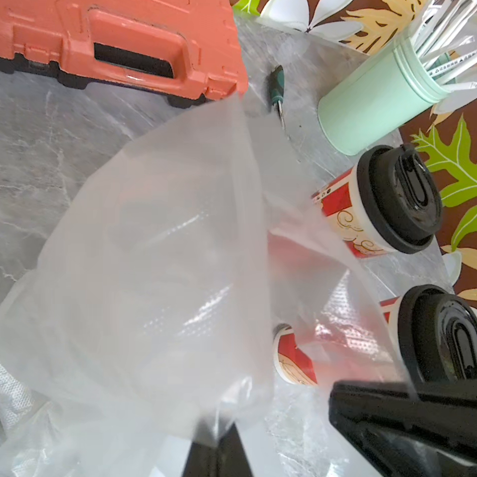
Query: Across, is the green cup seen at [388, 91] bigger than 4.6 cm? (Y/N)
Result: Y
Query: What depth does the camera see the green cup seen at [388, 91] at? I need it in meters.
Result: It's 0.457 m away.
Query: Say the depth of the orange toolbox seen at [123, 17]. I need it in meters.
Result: Somewhere near 0.332 m.
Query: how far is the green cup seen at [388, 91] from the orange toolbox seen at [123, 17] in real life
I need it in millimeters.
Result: roughly 348 mm
